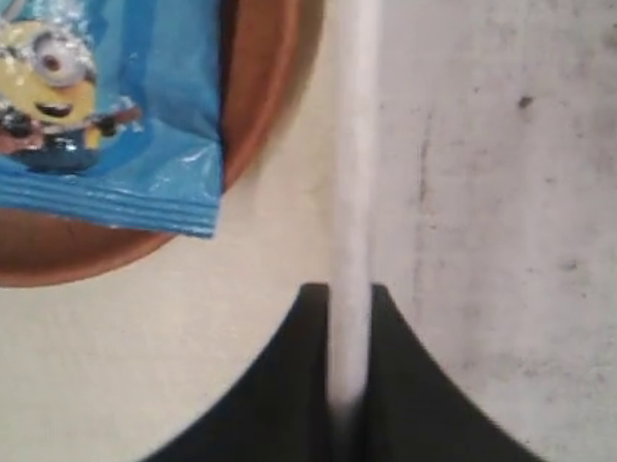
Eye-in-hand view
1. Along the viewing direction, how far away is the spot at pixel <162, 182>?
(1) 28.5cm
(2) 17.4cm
(2) 17.4cm
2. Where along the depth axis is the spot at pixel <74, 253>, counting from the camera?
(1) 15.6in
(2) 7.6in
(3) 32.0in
(2) 7.6in
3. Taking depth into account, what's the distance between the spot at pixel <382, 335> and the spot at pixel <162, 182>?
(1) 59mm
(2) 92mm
(2) 92mm
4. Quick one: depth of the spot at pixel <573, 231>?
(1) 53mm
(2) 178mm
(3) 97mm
(2) 178mm
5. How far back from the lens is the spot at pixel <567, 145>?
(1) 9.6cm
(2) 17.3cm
(2) 17.3cm
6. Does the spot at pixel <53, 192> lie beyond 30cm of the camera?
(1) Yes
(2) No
(2) No
